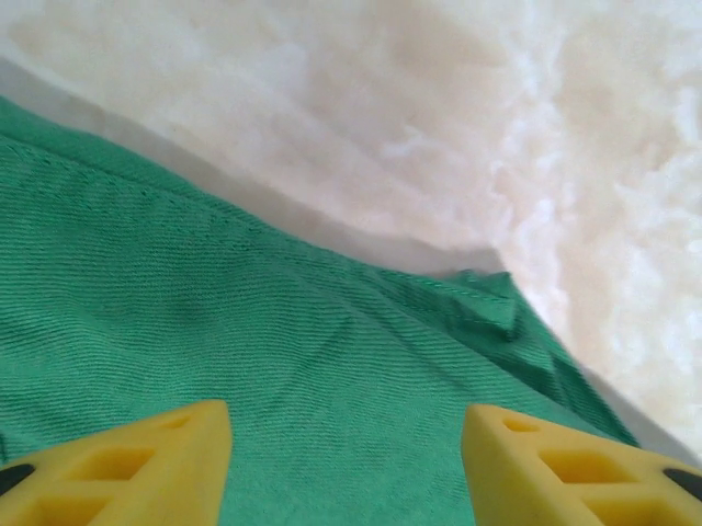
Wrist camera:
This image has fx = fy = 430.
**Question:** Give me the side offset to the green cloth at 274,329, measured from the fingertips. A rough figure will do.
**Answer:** left: 23 mm

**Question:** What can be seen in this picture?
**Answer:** A green ribbed cloth with a folded corner lies on a pale, marbled surface, with a gripper's two yellow fingers at the bottom edge.

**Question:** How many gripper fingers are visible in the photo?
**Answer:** Two gripper fingers are visible.

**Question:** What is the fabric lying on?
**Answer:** It is lying on a cream and beige surface with a marbled look.

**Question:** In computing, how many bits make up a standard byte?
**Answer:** A standard byte is made up of eight bits.

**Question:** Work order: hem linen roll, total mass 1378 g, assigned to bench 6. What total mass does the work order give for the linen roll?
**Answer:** The work order gives a total mass of 1378 g.

